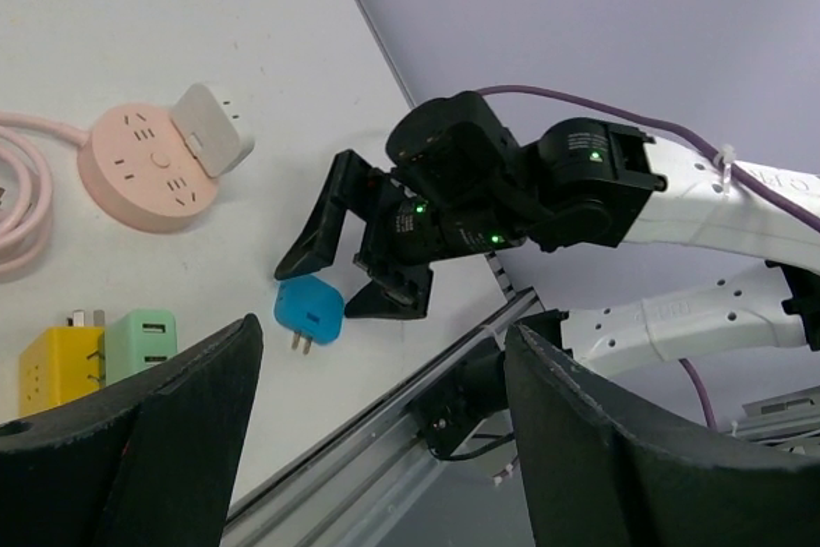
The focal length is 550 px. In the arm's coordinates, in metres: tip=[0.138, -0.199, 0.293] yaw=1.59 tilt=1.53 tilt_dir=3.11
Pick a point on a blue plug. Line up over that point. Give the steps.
Blue plug: at (308, 310)
Spot straight below the gripper: (33, 496)
Offset right in the image: about 0.156 m
Offset up in the image: about 0.185 m
Image right, in the arm's axes = (cos(yaw), sin(yaw)) = (cos(1.59), sin(1.59)) = (-0.019, 1.000)
Image up, in the arm's axes = (-sin(yaw), cos(yaw)) = (-1.000, -0.019)
Move = offset right * image right + offset up * image up = 0.156 * (-0.019, 1.000) + 0.185 * (-1.000, -0.019) = (-0.188, 0.152) m
New position = tip + move = (0.138, -0.199) + (-0.188, 0.152) = (-0.050, -0.047) m
Distance to move = sqrt((-0.188)^2 + 0.152^2) = 0.242 m
Lined up to begin with (within 0.02 m)? 0.242 >= 0.02, so no
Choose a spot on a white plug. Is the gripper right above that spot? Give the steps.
White plug: at (208, 122)
Spot straight below the gripper: (33, 496)
Offset right in the image: about 0.003 m
Offset up in the image: about 0.267 m
Image right, in the arm's axes = (cos(yaw), sin(yaw)) = (cos(1.59), sin(1.59)) = (-0.019, 1.000)
Image up, in the arm's axes = (-sin(yaw), cos(yaw)) = (-1.000, -0.019)
Move = offset right * image right + offset up * image up = 0.003 * (-0.019, 1.000) + 0.267 * (-1.000, -0.019) = (-0.267, -0.002) m
New position = tip + move = (0.138, -0.199) + (-0.267, -0.002) = (-0.129, -0.201) m
Distance to move = sqrt((-0.267)^2 + (-0.002)^2) = 0.267 m
Lined up (within 0.02 m)? 0.267 >= 0.02, so no
